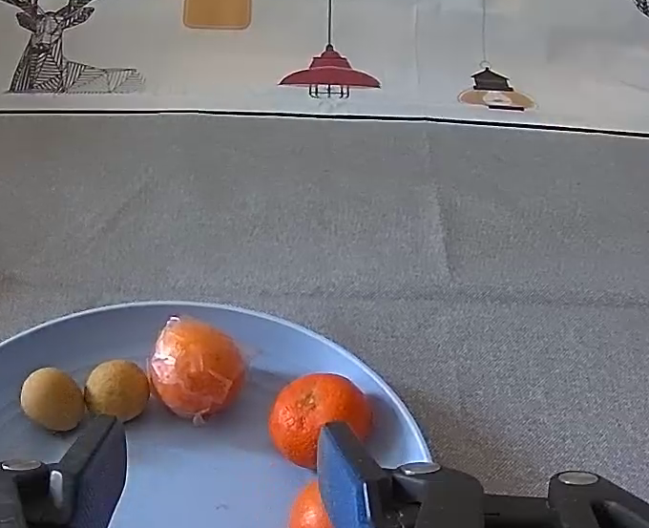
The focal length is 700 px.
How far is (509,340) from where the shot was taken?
0.337 metres

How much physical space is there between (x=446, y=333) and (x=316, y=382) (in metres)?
0.098

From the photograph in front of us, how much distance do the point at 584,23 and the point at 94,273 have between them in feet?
1.564

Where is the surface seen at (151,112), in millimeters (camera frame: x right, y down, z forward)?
(-129, -116, 525)

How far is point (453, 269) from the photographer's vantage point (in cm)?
38.0

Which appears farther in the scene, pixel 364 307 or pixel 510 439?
pixel 364 307

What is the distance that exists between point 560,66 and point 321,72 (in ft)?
0.698

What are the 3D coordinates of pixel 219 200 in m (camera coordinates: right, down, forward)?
(-0.063, -0.039, 0.429)

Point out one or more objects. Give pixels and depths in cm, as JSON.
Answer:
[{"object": "blue plate", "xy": [189, 477], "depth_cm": 26.0}]

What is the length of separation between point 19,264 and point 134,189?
93 millimetres

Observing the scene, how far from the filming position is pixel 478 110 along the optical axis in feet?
1.762

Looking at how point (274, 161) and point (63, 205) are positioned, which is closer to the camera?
point (63, 205)

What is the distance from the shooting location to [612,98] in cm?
56.0

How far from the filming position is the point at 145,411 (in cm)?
28.4

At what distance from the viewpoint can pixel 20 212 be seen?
0.411m

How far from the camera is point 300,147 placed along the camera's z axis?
48.3cm

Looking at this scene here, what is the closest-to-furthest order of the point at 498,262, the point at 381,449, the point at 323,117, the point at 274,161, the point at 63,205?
1. the point at 381,449
2. the point at 498,262
3. the point at 63,205
4. the point at 274,161
5. the point at 323,117

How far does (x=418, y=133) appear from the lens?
506mm
